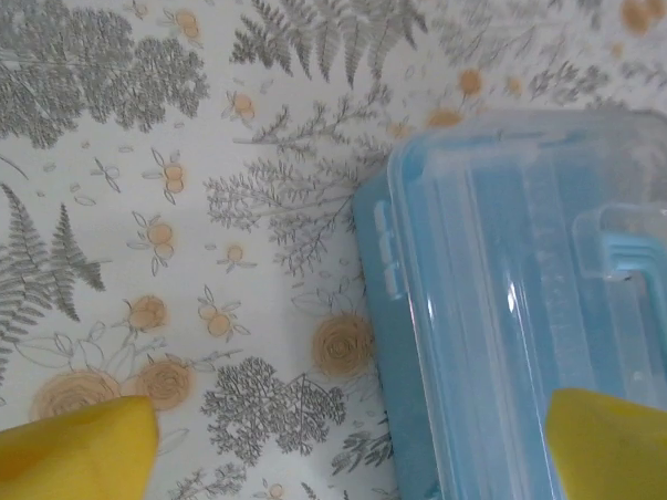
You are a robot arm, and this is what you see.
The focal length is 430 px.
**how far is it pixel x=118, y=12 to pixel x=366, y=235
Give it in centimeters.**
About 19.4 centimeters apart.

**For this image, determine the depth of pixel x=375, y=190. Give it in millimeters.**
The camera is 247 millimeters from pixel x=375, y=190.

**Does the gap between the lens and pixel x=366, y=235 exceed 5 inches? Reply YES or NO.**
YES

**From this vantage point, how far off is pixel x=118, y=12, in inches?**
Roughly 9.9 inches from the viewpoint.

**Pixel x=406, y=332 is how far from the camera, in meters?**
Around 0.236 meters.

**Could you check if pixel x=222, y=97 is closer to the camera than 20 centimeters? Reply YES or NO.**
NO

